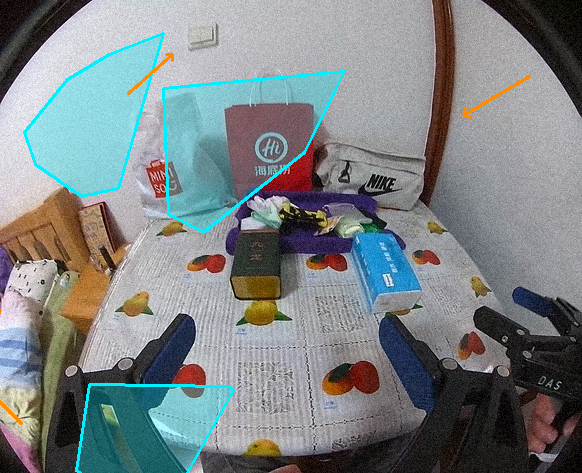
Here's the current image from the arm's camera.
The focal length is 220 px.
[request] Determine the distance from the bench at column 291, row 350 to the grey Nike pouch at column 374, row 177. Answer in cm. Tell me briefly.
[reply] It's about 50.9 cm.
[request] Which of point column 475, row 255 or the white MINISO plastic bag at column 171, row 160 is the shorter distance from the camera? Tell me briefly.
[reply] It looks like the white MINISO plastic bag at column 171, row 160 is nearer.
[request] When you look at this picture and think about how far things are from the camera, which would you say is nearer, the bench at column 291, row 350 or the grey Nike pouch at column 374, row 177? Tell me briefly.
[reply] The bench.
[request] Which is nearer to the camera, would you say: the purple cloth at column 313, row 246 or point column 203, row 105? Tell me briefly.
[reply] The purple cloth at column 313, row 246 is nearer the lens.
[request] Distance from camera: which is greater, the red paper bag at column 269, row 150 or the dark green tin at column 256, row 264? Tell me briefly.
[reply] The red paper bag is deeper.
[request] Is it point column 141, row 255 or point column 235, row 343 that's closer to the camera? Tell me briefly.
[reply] Going with point column 235, row 343.
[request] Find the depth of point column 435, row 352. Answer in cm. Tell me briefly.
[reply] Estimated at 28.6 cm.
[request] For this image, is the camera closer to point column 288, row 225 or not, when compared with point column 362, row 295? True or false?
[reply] False.
